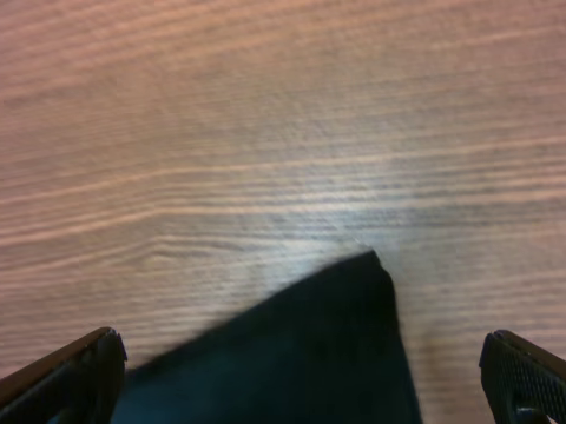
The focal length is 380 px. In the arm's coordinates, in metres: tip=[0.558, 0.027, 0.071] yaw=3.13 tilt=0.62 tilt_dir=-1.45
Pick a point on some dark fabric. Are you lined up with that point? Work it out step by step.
Dark fabric: pixel (301, 363)
Spot straight below the gripper: (318, 321)
Error right in the image ~ -0.007 m
Error up in the image ~ -0.018 m
Image right, in the arm's axes = (cos(yaw), sin(yaw)) = (cos(3.13), sin(3.13)) = (-1.000, 0.012)
Image up, in the arm's axes = (-sin(yaw), cos(yaw)) = (-0.012, -1.000)
Move = error right * image right + error up * image up = -0.007 * (-1.000, 0.012) + (-0.018) * (-0.012, -1.000) = (0.007, 0.018) m
Target = tip + move = (0.558, 0.027) + (0.007, 0.018) = (0.565, 0.045) m
Distance to move = sqrt(0.007**2 + 0.018**2) = 0.019 m
Lined up (within 0.02 m)? 0.019 < 0.02, so yes
